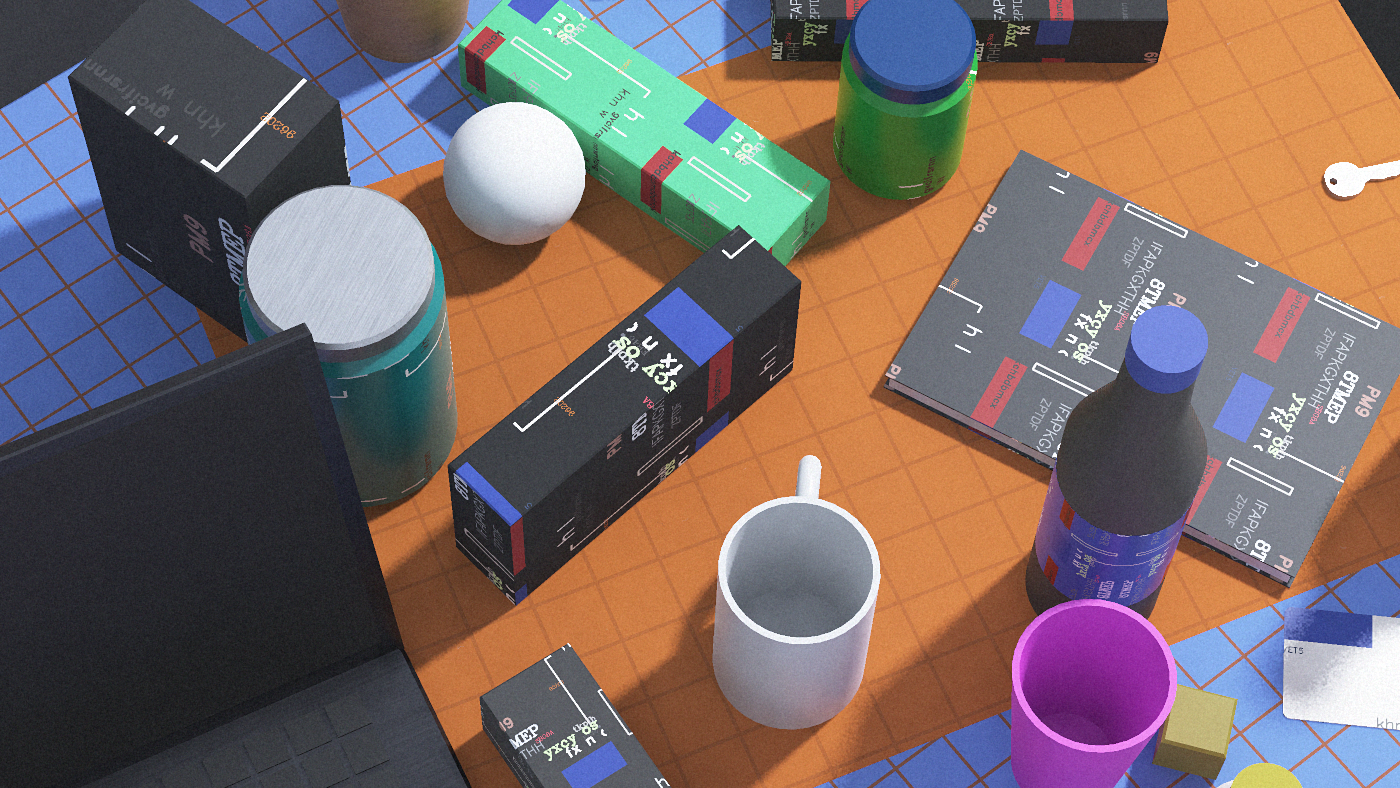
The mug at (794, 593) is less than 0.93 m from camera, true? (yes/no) No.
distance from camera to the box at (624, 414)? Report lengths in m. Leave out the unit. 1.38
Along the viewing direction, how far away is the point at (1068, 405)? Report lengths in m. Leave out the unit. 1.47
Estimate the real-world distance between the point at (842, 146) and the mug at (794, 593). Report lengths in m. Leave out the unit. 0.23
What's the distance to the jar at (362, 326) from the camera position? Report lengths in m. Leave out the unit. 1.32
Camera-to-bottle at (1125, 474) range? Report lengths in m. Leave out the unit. 1.29
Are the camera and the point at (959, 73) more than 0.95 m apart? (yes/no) Yes.
